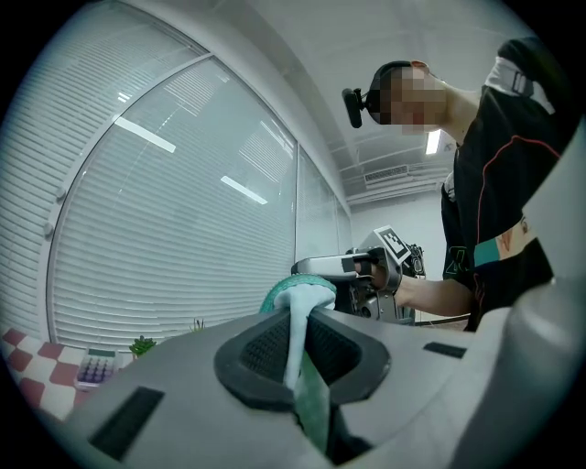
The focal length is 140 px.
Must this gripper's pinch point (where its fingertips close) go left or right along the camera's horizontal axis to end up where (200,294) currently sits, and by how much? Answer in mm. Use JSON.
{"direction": "left", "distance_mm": 347}

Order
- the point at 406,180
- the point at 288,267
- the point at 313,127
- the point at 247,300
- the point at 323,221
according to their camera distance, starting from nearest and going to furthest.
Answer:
the point at 247,300
the point at 288,267
the point at 323,221
the point at 313,127
the point at 406,180

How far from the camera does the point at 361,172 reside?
9.104ft

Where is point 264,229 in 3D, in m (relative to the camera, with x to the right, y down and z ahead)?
(-0.173, -0.037, 0.743)

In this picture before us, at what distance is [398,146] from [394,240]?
3048mm

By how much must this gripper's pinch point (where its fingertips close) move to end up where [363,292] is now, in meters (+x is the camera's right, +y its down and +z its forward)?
(0.096, 0.033, 0.081)

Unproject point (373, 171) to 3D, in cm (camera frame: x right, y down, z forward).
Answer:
(155.8, -130.6, 243.7)

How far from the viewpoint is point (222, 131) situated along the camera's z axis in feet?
1.84

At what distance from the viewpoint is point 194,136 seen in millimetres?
436

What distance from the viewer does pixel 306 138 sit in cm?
147.8

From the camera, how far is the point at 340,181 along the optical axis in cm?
269.6

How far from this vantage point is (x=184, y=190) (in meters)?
0.41

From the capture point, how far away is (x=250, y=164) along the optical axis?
27.83 inches

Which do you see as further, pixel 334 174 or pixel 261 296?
pixel 334 174

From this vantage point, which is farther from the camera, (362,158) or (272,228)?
(362,158)

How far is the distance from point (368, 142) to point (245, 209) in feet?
8.69

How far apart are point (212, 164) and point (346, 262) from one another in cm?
65.3

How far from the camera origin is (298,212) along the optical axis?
1077 millimetres

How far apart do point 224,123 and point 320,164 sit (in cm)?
140.7

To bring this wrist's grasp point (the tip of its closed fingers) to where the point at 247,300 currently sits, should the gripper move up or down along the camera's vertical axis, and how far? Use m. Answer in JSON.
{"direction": "down", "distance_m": 0.243}

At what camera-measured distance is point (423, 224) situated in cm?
229.2

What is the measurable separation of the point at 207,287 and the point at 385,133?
306.3 centimetres

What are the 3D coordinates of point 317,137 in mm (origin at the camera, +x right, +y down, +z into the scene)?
(330, -1526, 1865)

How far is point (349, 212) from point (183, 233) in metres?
3.08

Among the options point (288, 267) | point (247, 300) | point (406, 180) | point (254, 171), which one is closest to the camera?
point (247, 300)

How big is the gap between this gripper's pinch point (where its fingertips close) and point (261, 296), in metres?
0.62

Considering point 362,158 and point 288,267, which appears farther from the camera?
point 362,158
